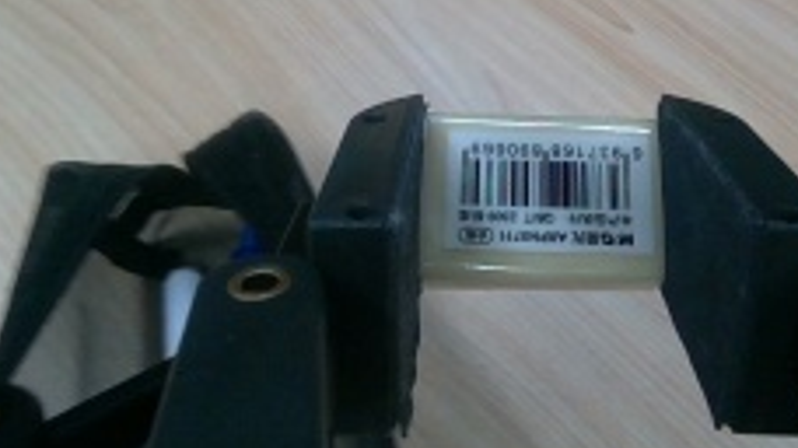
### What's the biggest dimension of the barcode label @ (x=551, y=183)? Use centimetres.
2.8

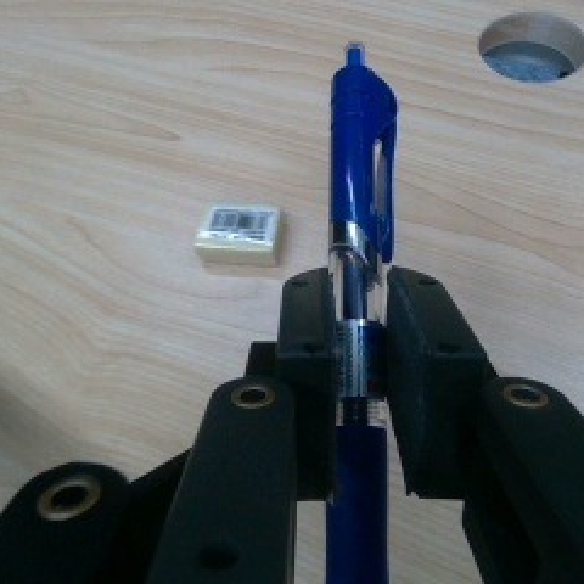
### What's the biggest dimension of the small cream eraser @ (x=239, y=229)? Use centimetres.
3.2

